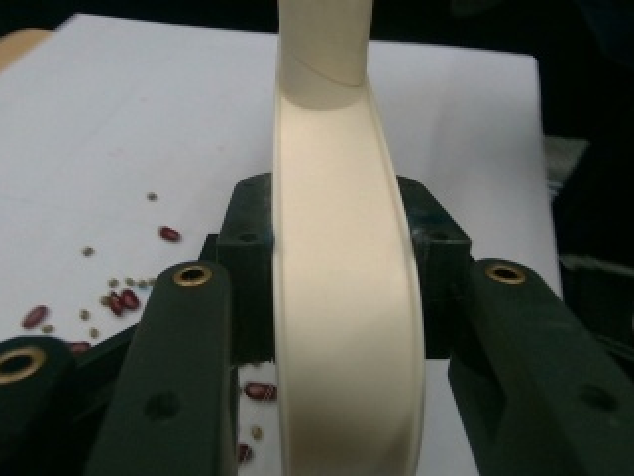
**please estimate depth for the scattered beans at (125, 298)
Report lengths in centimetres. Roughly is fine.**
About 24 centimetres.

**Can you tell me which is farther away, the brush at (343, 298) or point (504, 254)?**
Point (504, 254).

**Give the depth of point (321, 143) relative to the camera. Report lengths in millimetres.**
About 102 millimetres.

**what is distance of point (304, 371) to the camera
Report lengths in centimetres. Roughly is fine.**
About 7 centimetres.

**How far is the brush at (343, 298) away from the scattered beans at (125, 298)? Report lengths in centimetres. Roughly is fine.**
About 20 centimetres.

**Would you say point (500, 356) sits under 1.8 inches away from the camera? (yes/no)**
No.

